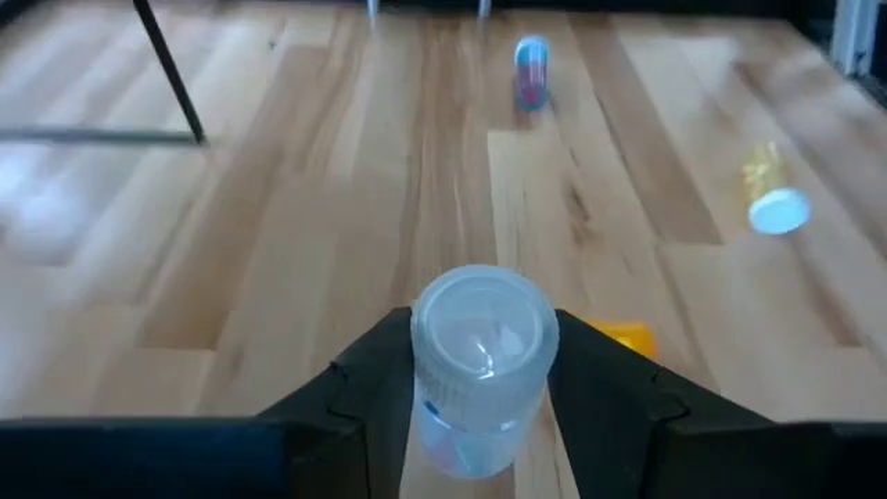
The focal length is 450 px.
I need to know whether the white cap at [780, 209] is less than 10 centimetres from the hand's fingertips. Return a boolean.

False

